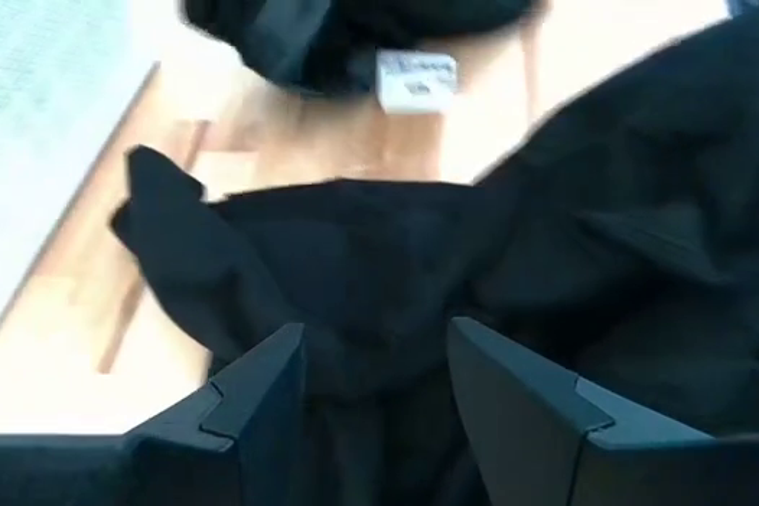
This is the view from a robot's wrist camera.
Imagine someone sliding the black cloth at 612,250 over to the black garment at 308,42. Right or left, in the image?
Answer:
Left.
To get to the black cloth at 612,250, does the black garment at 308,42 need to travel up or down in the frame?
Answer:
Down.
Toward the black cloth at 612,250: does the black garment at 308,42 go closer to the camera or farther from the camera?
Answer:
Closer.
